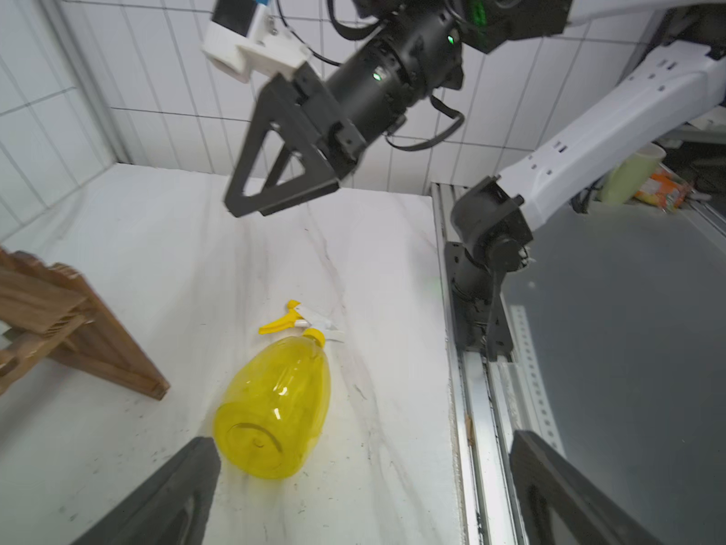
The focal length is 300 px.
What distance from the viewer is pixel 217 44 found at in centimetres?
19.3

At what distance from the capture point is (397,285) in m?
0.450

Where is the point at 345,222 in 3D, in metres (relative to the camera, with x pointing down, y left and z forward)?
(-0.082, 0.031, 0.543)

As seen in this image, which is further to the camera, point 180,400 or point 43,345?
point 180,400

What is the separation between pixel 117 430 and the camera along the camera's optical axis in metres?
0.285

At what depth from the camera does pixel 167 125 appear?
616 millimetres

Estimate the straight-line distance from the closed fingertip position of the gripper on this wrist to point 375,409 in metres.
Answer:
0.246

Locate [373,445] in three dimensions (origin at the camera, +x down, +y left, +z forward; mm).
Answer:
(160, -10, 301)

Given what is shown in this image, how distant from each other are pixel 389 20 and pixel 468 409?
34.3 centimetres

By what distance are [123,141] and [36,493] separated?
0.635 meters

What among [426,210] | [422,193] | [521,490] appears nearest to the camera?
[521,490]

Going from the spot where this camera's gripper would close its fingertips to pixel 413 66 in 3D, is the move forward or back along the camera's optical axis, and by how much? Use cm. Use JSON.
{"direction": "forward", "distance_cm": 11.0}

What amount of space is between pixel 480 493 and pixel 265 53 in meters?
0.377

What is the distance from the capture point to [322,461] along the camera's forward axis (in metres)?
0.286

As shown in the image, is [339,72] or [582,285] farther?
[582,285]

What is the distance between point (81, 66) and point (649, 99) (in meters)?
0.860

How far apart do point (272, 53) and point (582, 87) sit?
0.570 metres

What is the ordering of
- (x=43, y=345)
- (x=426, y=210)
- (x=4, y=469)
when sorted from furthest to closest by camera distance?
(x=426, y=210) > (x=4, y=469) > (x=43, y=345)

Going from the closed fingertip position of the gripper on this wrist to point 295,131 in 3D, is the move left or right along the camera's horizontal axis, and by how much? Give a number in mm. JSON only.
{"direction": "left", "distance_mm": 36}

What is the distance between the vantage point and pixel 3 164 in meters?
0.492

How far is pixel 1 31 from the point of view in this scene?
0.459 m

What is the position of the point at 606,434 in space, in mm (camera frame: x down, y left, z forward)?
(161, -258, 333)

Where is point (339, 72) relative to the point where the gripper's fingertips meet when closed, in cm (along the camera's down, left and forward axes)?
(-17.0, 1.1, 10.0)

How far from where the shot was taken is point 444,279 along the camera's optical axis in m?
0.466

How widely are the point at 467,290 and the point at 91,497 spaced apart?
439mm

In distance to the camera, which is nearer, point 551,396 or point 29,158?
point 551,396

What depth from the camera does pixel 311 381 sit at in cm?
25.8
